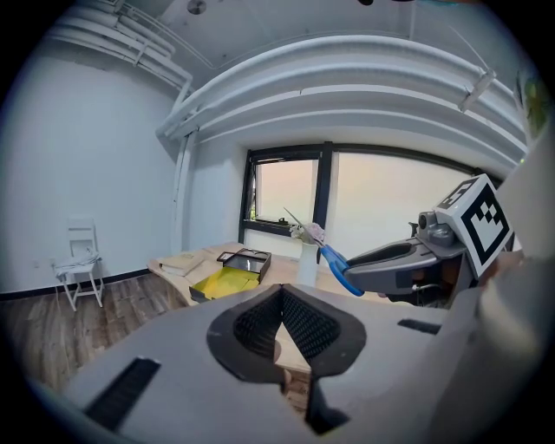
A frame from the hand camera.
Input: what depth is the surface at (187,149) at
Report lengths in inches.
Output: 52.7 in
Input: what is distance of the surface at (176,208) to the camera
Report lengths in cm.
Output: 140.8 cm
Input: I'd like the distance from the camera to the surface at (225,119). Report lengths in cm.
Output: 117.2 cm
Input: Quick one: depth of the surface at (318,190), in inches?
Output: 45.8 in
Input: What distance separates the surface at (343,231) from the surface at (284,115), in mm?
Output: 1223 mm
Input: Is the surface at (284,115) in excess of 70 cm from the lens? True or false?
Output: true
